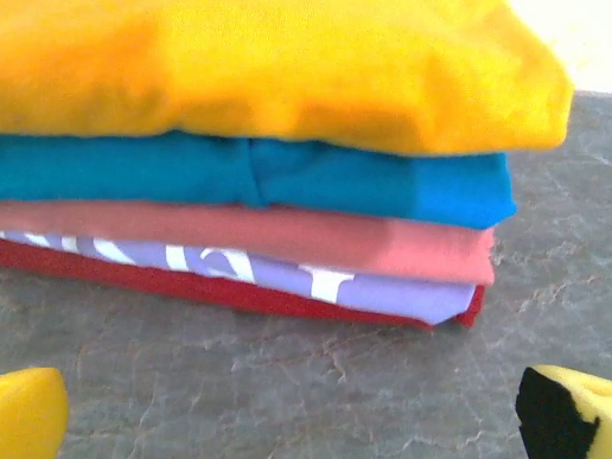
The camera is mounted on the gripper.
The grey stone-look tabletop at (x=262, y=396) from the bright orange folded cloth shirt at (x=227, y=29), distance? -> I get 14.5 cm.
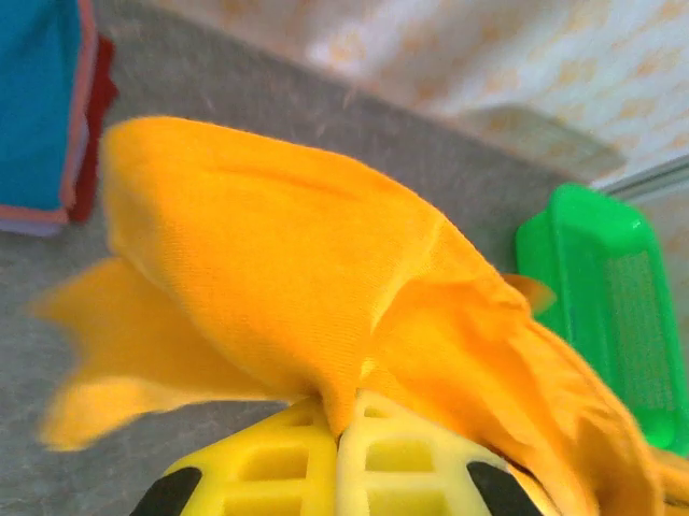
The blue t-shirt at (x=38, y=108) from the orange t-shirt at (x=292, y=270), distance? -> I get 29.4 cm.
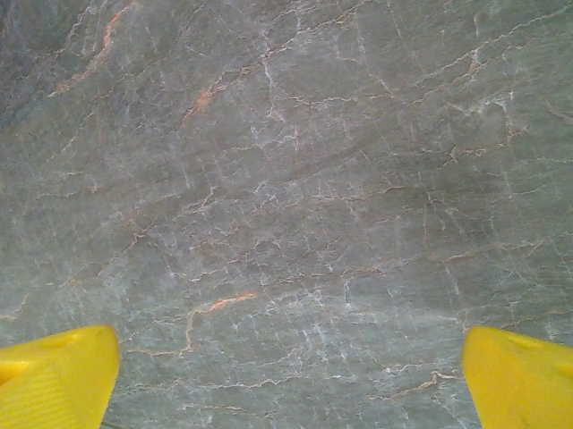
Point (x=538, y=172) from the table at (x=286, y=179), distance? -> I get 16.3 cm.
